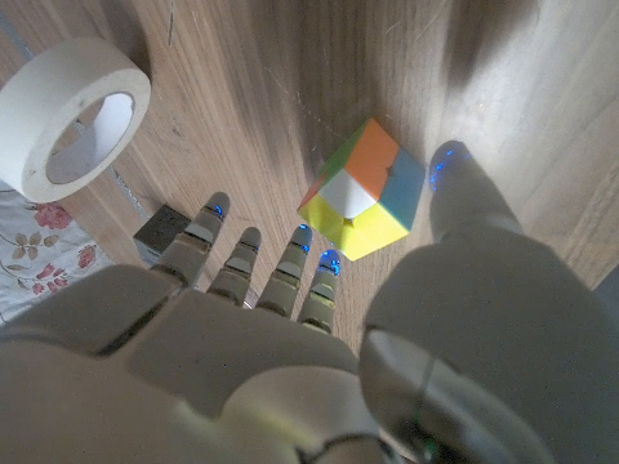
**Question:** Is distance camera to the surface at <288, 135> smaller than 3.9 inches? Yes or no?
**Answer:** No.

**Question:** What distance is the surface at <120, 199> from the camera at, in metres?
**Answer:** Roughly 0.385 metres.

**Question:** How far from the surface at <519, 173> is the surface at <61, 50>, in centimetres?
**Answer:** Roughly 25.4 centimetres.

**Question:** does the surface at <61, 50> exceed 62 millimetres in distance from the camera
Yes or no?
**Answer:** Yes.

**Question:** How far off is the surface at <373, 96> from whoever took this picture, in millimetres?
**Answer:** Roughly 163 millimetres.

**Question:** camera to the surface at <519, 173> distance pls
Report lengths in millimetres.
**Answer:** Roughly 161 millimetres.

